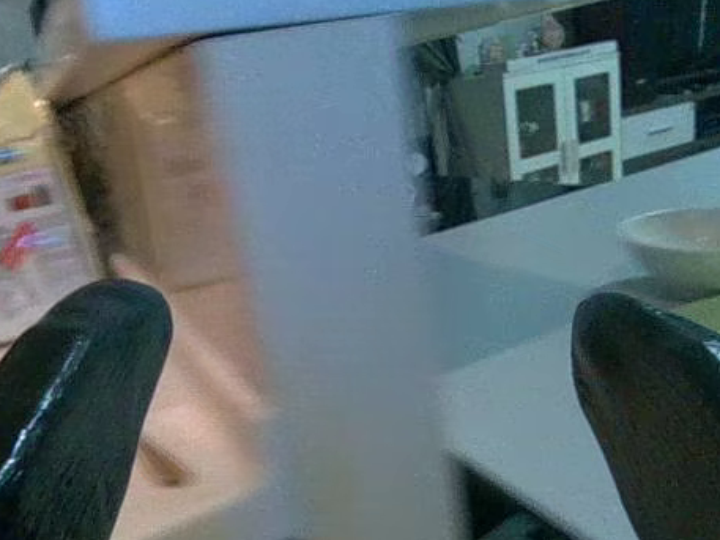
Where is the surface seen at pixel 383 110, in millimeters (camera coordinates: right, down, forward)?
(10, -73, 297)

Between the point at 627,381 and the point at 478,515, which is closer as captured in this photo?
the point at 627,381

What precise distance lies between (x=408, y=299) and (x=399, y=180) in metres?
0.06

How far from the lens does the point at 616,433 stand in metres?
0.09

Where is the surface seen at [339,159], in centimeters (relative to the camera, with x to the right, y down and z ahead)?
(-1.0, -5.0, 29.1)

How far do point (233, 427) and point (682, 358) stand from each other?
29.8 cm

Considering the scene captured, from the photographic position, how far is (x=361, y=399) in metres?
0.33

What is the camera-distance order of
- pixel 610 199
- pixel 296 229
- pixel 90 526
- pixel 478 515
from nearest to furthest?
pixel 90 526, pixel 296 229, pixel 478 515, pixel 610 199

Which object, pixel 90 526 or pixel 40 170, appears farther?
pixel 40 170

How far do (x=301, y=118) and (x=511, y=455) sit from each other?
28.4 cm

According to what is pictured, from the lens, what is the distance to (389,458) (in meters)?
0.35

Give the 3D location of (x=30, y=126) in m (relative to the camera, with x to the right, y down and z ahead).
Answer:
(-0.285, -0.124, 0.538)

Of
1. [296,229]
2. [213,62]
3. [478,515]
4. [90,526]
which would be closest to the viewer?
[90,526]

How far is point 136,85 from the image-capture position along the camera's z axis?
0.35m

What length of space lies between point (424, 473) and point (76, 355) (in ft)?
1.03

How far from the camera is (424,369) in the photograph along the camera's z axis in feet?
1.12

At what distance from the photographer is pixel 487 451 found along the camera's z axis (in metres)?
0.45

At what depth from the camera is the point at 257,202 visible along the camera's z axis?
0.907 ft

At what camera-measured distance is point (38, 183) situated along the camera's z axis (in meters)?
0.54

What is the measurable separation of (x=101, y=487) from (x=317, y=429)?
0.816 ft

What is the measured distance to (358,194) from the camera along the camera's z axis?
0.30 metres

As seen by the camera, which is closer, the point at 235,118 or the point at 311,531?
the point at 235,118
